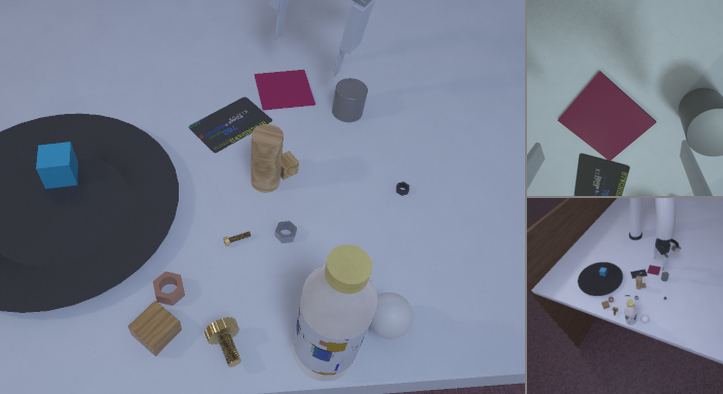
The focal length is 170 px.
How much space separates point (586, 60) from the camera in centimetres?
14.0

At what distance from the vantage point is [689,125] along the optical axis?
0.107 meters

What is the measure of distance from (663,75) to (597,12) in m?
0.068

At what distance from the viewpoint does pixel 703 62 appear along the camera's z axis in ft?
0.413

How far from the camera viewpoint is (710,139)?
10.8 centimetres

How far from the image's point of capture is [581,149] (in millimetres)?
176

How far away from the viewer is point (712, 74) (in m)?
0.128

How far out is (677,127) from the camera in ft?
0.493

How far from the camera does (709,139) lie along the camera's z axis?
0.108 metres

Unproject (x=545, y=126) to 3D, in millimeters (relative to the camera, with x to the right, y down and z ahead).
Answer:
(-78, 28, 172)

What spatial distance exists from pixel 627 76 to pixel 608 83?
0.016m

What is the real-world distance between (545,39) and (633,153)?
12.7 centimetres

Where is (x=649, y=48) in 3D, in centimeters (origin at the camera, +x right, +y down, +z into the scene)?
(1.9, -3.7, 12.8)

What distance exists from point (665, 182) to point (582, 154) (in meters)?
0.091

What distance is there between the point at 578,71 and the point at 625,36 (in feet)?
0.159

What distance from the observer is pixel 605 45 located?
13.3cm

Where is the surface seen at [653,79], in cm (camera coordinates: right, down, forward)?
(2.3, -1.5, 13.7)

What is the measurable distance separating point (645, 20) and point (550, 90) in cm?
10.0
